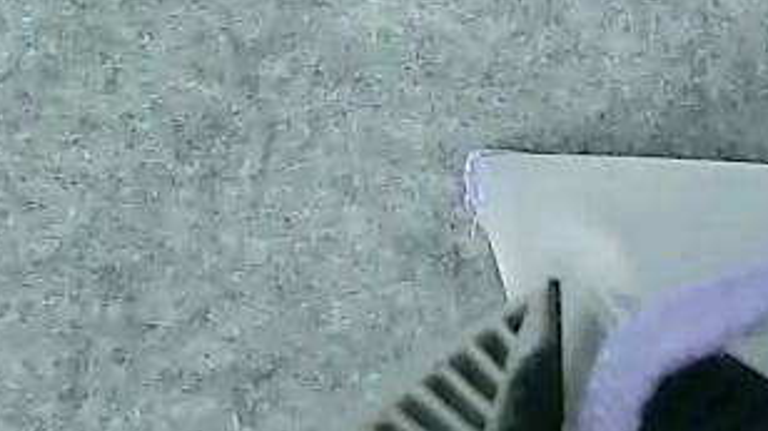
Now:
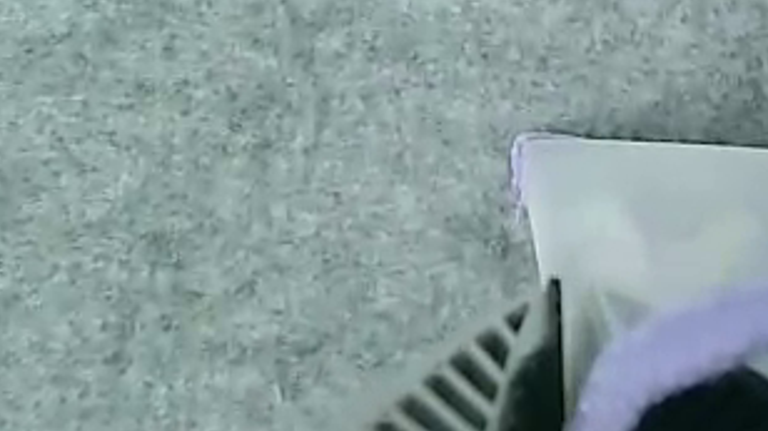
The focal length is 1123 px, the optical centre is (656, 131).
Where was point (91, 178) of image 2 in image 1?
[38, 215]
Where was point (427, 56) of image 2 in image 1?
[372, 77]
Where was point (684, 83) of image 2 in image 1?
[629, 92]
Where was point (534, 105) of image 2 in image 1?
[481, 121]
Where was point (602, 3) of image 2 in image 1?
[544, 17]
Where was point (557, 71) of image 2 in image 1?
[502, 85]
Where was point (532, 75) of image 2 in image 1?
[477, 92]
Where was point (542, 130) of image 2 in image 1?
[492, 146]
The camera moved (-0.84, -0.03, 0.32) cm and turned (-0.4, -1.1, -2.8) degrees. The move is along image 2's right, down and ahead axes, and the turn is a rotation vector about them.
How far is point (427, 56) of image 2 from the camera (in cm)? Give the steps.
Match in image 1: (372, 77)
Lens distortion: small
With the camera's turn undone = (372, 77) rotated by (0.4, 1.1, 2.8) degrees = (398, 56)
Disparity in x = 398 - 427 = -29 px
Pixels from centre = 398 - 656 = -258 px
Depth = (focal length * move right - pixels from centre * move ahead) / disparity = (1123 * (-0.84) - (-258) * 0.32) / (-29) = (-943.32 - (-82.56)) / (-29) = -860.76 / (-29) = 29.7 cm
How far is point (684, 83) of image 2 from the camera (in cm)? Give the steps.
Match in image 1: (629, 92)
Lens distortion: small
With the camera's turn undone = (629, 92) rotated by (0.4, 1.1, 2.8) degrees = (653, 83)
Disparity in x = 653 - 684 = -31 px
Pixels from centre = 653 - 656 = -3 px
Depth = (focal length * move right - pixels from centre * move ahead) / disparity = (1123 * (-0.84) - (-3) * 0.32) / (-31) = (-943.32 - (-0.96)) / (-31) = -942.36 / (-31) = 30.4 cm
